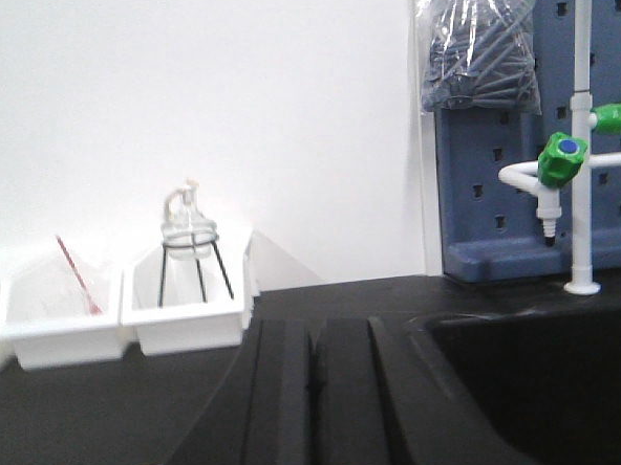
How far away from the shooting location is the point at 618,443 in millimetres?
734

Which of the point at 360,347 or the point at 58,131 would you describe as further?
the point at 58,131

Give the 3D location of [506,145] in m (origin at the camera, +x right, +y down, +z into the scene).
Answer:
(0.315, -0.141, 0.833)

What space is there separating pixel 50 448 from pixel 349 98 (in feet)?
2.04

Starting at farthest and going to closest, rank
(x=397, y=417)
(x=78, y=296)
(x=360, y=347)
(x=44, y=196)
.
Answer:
(x=44, y=196)
(x=78, y=296)
(x=360, y=347)
(x=397, y=417)

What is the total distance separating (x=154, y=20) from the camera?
80.1 cm

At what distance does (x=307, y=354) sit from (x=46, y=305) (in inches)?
29.53

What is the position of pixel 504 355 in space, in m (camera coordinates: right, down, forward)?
(0.261, 0.166, 0.706)

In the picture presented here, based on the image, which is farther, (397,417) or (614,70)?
(614,70)

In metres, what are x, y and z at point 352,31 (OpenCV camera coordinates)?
(0.068, -0.318, 0.817)

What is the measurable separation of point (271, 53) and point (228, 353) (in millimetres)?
465

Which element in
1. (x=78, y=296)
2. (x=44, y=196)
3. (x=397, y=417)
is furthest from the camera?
(x=44, y=196)

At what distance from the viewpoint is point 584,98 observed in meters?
0.69

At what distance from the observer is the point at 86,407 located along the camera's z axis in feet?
1.90

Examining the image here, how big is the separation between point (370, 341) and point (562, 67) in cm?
85.0

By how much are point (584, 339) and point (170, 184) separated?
25.87 inches

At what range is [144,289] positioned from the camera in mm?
720

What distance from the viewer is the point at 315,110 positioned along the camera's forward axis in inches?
33.11

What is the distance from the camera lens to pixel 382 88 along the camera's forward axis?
838 mm

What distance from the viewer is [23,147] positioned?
0.84 meters

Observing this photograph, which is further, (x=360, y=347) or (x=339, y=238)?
(x=339, y=238)

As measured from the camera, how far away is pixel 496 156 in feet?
2.74

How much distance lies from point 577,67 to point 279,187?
46.8cm
